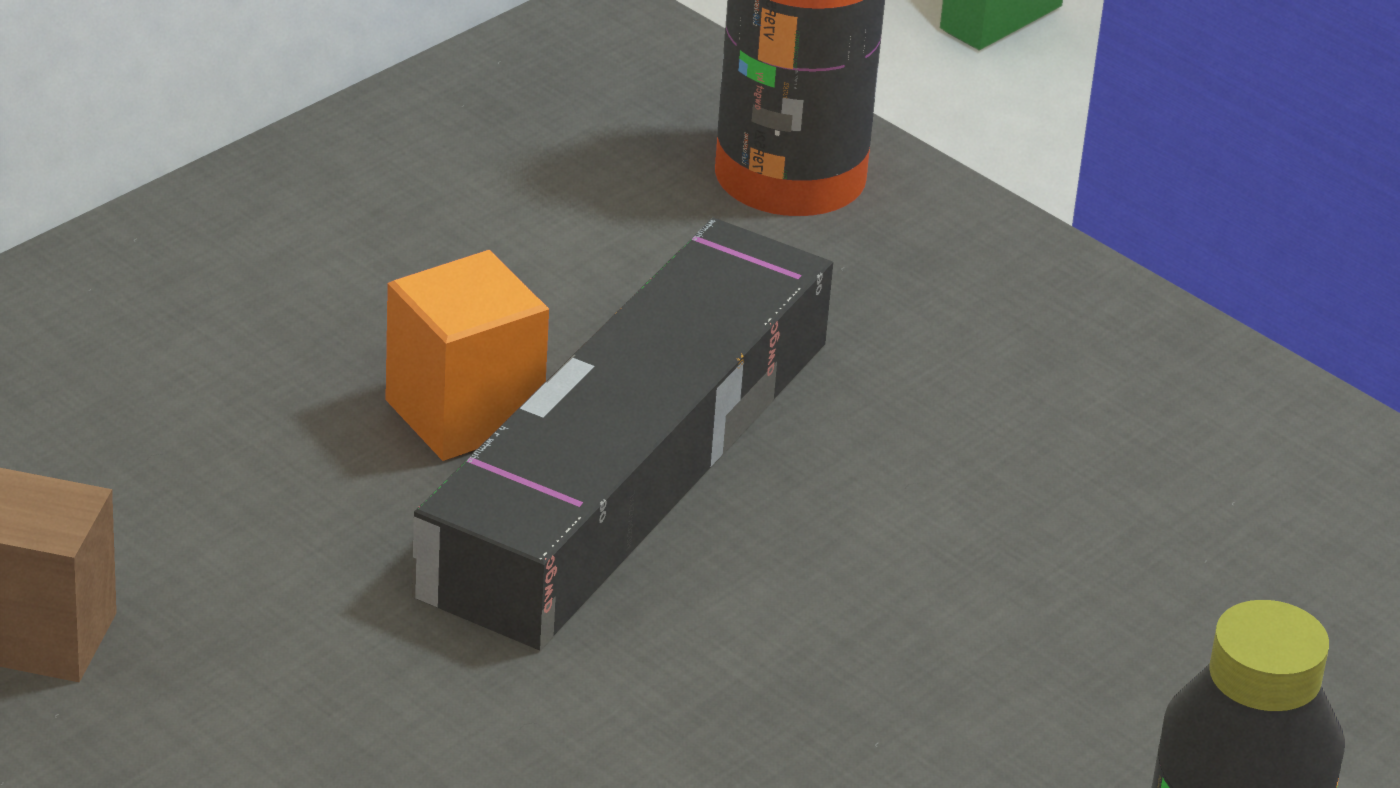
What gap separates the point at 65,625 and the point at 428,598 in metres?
0.11

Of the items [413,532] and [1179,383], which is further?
[1179,383]

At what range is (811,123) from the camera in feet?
4.57

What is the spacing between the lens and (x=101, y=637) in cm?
121.8

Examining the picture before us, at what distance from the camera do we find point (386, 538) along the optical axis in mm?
1265

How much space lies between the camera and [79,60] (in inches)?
53.52

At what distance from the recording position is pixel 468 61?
58.37 inches

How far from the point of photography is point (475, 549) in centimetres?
121.7

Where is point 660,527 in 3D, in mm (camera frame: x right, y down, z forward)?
(-12, 42, 1277)

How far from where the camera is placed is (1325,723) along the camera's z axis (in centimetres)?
108.8

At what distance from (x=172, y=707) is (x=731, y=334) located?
8.81 inches

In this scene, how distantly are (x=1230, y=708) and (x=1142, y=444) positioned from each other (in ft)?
0.83

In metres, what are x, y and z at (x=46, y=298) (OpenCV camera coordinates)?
(-0.216, -0.032, 1.353)

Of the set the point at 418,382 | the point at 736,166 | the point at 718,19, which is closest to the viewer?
the point at 418,382

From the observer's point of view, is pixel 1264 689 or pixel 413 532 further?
pixel 413 532

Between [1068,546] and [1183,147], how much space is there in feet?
1.96

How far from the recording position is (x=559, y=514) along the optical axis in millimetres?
1224
